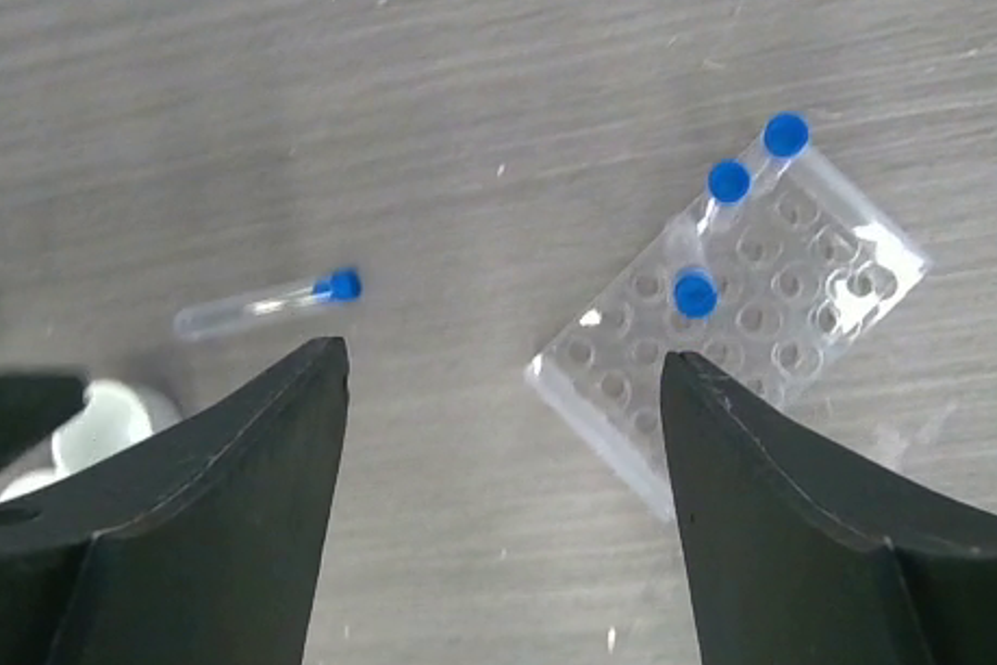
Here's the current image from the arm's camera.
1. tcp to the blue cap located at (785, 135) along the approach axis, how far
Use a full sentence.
The forward distance from the fingertips along the tool axis to the blue cap located at (785, 135) is 11.0 centimetres.
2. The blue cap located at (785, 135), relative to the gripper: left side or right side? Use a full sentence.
The side of the gripper that the blue cap located at (785, 135) is on is the right.
